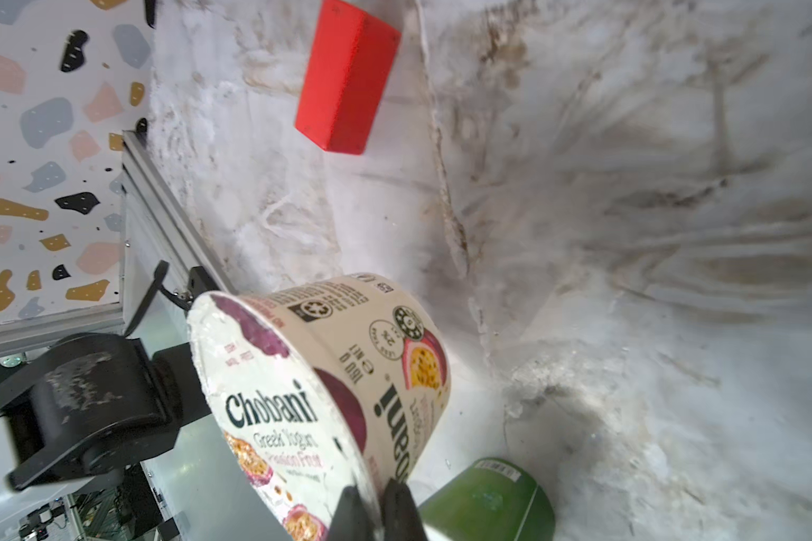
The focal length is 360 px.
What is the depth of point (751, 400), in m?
0.12
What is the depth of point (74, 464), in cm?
22.1
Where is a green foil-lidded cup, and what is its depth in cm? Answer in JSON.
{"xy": [488, 517], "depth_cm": 14.1}
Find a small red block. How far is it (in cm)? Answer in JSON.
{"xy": [354, 48], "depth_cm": 15.9}
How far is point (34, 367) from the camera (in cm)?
22.5
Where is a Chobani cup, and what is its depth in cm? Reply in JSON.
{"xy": [323, 361], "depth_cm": 8.4}
